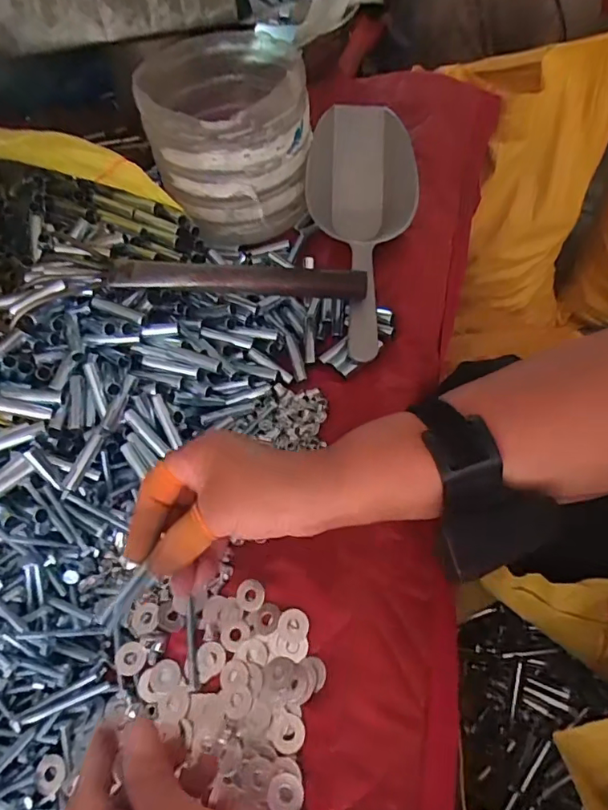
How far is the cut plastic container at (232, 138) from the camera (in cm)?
53.9
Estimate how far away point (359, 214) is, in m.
0.480
